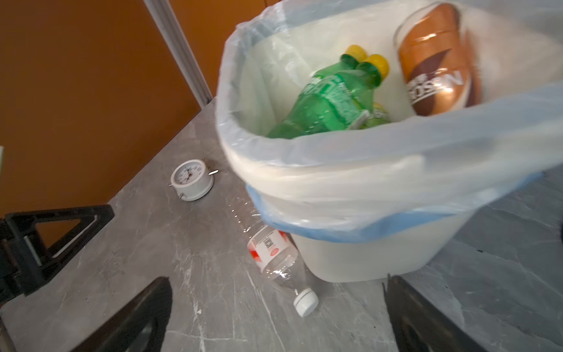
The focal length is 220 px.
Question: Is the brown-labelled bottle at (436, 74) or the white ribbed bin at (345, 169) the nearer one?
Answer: white ribbed bin

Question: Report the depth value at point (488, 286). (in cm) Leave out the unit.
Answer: 30.3

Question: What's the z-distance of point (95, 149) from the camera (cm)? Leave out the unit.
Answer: 56.4

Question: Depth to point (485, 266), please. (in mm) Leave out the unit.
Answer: 317

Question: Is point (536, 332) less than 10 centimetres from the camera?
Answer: No

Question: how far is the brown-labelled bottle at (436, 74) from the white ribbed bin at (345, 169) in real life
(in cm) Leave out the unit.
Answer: 15.9

